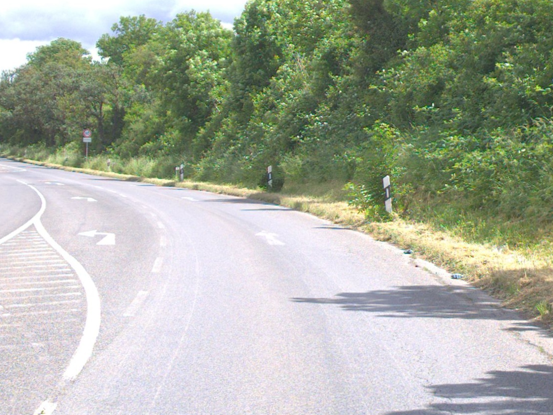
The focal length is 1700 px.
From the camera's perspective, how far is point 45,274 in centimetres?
2100

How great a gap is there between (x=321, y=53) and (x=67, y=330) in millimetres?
57918

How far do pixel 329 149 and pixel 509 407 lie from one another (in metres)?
48.0

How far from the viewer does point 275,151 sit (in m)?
65.3

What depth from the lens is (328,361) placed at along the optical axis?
496 inches

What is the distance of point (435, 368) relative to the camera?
12.4 m

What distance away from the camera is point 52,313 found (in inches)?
636

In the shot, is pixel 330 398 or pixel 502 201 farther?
pixel 502 201

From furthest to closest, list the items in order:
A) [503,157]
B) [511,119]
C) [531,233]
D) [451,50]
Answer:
[451,50]
[511,119]
[503,157]
[531,233]

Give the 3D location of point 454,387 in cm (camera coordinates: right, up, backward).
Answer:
(120, -120, -1145)

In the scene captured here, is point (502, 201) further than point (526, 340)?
Yes

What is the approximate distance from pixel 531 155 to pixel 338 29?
45.8 meters

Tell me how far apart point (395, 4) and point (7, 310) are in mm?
37628

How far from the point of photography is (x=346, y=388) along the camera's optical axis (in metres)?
11.1

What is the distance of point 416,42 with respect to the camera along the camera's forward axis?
51.8 metres

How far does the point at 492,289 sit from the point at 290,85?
56657 mm

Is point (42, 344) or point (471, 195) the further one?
point (471, 195)

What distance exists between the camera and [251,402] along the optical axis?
1047 cm

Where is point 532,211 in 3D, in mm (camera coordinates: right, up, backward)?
(4021, -63, -26528)

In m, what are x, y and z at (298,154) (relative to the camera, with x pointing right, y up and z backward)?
(0.82, 1.93, -61.89)

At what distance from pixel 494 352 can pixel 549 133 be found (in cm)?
1331

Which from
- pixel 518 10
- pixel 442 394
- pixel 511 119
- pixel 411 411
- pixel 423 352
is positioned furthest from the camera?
pixel 518 10

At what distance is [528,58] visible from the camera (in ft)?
115
